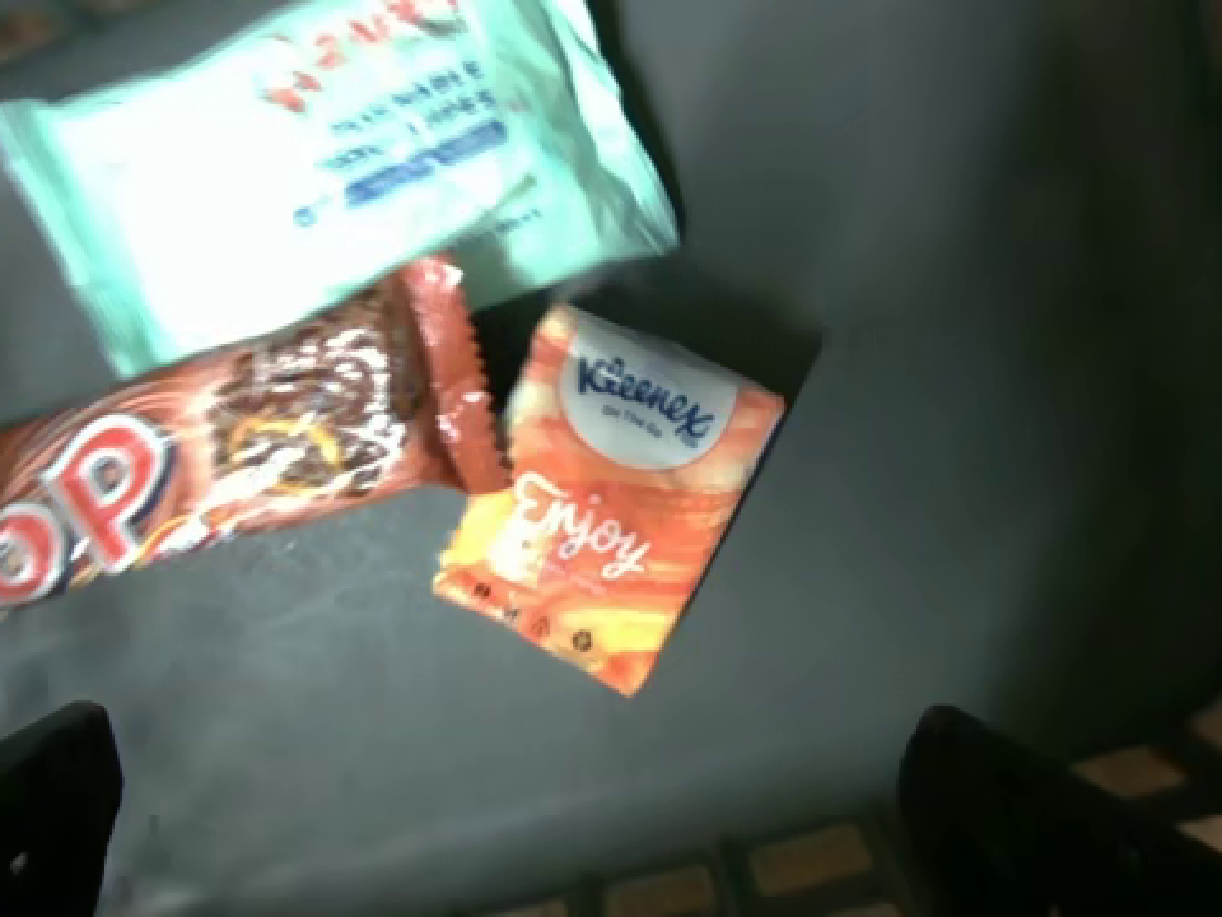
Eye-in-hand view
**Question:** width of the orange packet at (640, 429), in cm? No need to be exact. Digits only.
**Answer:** 5

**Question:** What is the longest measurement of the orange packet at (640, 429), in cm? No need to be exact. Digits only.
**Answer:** 7

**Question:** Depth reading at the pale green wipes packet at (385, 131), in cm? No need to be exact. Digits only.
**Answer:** 17

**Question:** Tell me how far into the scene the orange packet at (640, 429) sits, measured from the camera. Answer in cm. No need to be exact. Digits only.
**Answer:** 17

